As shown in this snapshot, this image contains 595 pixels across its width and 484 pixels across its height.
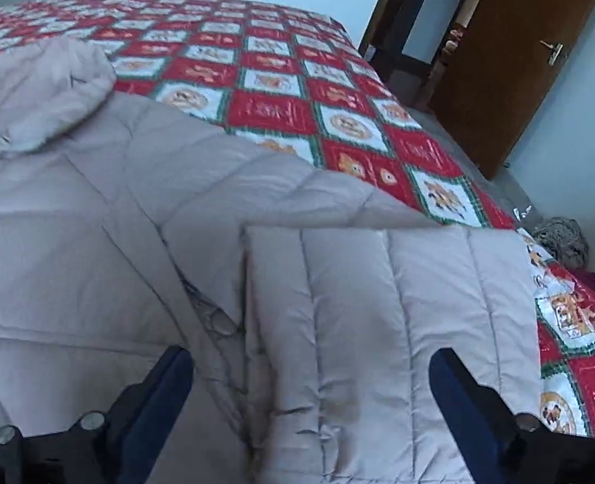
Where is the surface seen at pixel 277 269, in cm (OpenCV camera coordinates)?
(-1.0, 1.3, 16.3)

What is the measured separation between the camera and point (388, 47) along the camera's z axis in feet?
11.091

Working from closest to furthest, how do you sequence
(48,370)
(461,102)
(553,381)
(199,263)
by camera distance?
1. (48,370)
2. (199,263)
3. (553,381)
4. (461,102)

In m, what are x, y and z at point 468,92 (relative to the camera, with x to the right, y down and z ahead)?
(1.212, -1.090, 2.065)

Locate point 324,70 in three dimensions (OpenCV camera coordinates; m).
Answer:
(0.044, -0.291, 0.528)

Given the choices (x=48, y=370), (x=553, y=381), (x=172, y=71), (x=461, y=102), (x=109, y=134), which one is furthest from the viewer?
(x=461, y=102)

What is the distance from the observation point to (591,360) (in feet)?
0.671

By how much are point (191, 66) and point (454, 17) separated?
13.635 ft

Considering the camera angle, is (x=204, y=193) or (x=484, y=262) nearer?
(x=484, y=262)

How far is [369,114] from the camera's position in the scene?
0.437 meters

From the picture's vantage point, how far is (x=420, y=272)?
0.160 metres

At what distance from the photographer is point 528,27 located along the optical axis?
145.1 cm

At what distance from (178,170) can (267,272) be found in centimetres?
11.2

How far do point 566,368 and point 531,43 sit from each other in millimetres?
2179

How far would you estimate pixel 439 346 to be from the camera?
138 millimetres

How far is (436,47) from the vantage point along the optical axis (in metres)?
3.441

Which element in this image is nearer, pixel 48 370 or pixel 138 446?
pixel 138 446

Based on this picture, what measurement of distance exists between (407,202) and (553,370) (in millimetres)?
202

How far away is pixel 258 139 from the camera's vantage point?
320 mm

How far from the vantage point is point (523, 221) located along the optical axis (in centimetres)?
156.7

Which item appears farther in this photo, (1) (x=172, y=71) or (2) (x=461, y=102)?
(2) (x=461, y=102)

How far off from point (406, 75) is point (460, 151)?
6.416 ft

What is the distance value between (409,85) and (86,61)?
3582 millimetres
